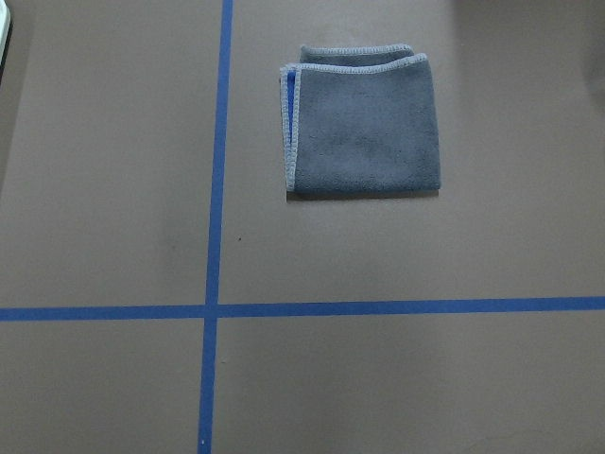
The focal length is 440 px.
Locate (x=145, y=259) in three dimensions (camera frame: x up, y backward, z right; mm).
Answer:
(-28, -357, -129)

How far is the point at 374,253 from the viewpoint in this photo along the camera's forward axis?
1.165 feet

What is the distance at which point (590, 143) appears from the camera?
37.7cm

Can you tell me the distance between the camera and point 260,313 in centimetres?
34.4

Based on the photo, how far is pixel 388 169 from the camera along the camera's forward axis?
370 mm

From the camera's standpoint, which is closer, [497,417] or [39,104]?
[497,417]

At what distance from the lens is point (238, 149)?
382mm

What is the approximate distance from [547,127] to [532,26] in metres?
0.11

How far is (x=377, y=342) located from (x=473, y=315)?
0.08 meters

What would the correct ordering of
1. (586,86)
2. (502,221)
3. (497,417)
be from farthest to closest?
(586,86), (502,221), (497,417)

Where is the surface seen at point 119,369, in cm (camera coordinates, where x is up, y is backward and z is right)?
(-11.1, -33.5, -14.1)

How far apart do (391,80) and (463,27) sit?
94 mm

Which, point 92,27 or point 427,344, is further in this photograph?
point 92,27

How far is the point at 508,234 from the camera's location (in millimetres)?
357

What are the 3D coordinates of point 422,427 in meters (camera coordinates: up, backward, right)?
(-0.149, -0.320, 0.087)

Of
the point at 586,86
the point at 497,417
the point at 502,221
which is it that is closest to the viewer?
the point at 497,417

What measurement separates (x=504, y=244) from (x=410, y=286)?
8.5 centimetres

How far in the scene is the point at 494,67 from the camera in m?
0.40

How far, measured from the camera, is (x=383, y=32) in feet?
1.35

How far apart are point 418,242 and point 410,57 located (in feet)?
0.56

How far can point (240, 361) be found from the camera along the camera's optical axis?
0.34 meters

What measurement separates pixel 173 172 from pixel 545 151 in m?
0.32

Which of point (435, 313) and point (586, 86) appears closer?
point (435, 313)
